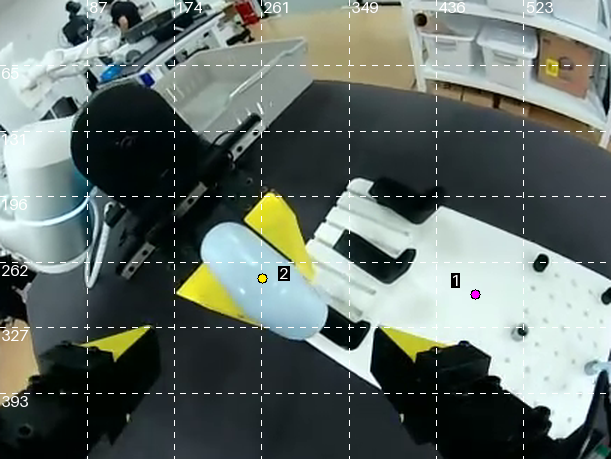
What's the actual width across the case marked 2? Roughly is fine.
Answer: 23 millimeters
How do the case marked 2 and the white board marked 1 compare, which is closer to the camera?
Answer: The case
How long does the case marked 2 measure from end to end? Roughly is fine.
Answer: 57 millimeters
